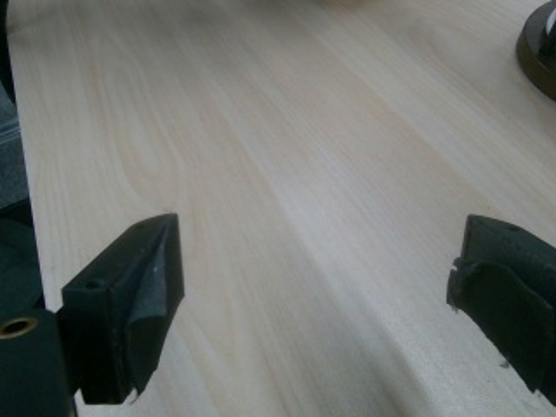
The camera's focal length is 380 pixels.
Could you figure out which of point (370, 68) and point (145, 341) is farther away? point (370, 68)
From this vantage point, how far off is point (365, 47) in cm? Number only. 23.6
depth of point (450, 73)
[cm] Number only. 21.5
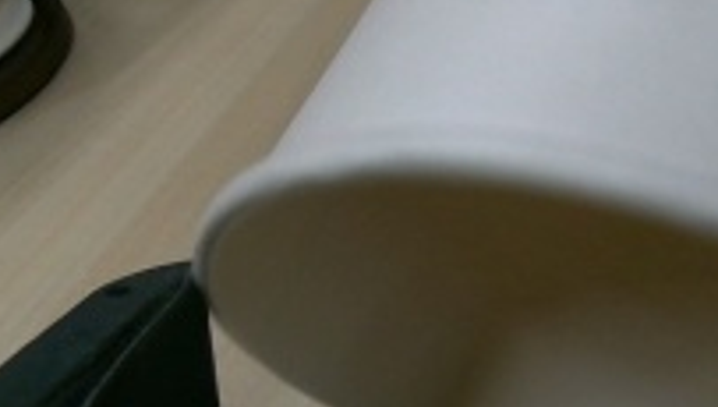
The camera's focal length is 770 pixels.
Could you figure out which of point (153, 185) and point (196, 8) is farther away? point (196, 8)
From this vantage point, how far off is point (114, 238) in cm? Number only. 23.2
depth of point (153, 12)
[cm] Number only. 31.6
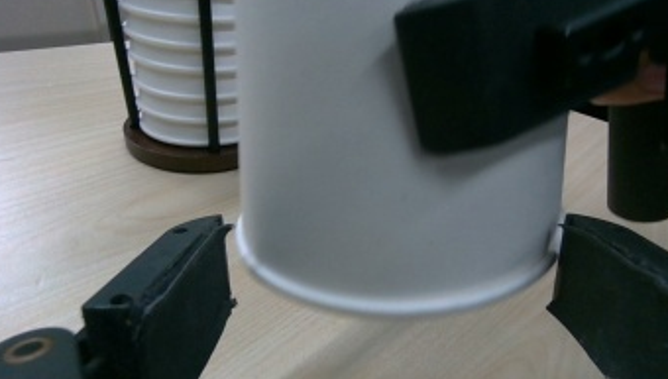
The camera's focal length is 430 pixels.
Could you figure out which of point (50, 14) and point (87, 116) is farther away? point (50, 14)
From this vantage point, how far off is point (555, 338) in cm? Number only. 18.1
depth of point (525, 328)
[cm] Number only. 18.5
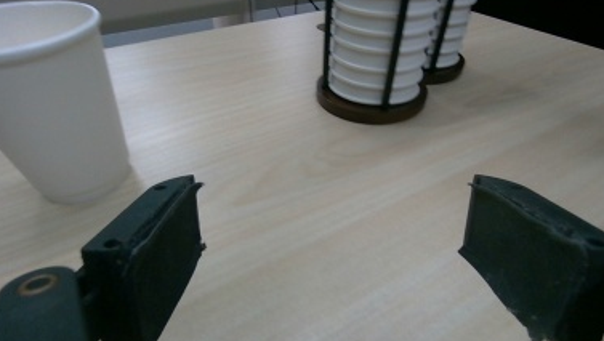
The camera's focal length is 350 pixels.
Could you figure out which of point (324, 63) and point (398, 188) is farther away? point (324, 63)
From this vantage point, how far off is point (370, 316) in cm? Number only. 17.3
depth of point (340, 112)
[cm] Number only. 31.2
